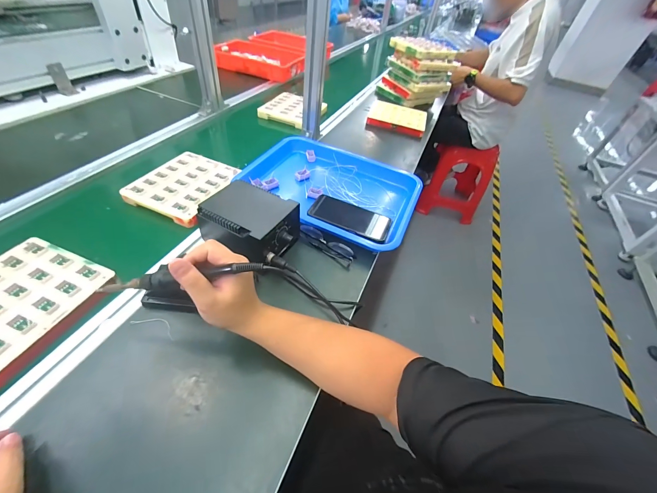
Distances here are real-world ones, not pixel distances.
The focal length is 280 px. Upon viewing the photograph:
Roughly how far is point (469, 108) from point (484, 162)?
32.8 cm

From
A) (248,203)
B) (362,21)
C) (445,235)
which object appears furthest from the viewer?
(362,21)

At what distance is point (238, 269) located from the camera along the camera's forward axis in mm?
313

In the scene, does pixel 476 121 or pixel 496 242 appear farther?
pixel 496 242

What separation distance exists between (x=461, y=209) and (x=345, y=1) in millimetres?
1849

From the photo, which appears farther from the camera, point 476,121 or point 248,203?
point 476,121

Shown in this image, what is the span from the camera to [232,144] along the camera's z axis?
3.205 feet

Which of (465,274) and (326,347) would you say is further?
(465,274)

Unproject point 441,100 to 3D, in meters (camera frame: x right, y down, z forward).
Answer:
(0.474, -0.610, 1.182)

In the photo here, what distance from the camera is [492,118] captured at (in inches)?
53.43

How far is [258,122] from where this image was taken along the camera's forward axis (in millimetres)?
948

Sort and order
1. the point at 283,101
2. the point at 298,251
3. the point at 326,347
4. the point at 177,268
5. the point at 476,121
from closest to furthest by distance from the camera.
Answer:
the point at 177,268, the point at 326,347, the point at 298,251, the point at 283,101, the point at 476,121

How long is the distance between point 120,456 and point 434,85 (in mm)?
1296

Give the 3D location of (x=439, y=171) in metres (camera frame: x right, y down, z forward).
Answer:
(0.685, -0.464, 1.732)

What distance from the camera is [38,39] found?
0.754m

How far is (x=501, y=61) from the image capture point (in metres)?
1.188

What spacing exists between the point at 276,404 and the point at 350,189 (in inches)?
18.78

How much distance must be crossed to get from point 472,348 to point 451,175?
3.530ft

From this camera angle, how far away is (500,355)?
126.4 centimetres

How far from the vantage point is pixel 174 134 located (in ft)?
2.663

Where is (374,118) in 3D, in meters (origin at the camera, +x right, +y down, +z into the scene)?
(0.156, -0.430, 0.945)

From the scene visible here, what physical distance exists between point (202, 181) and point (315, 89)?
36.8 centimetres

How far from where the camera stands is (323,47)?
656 millimetres
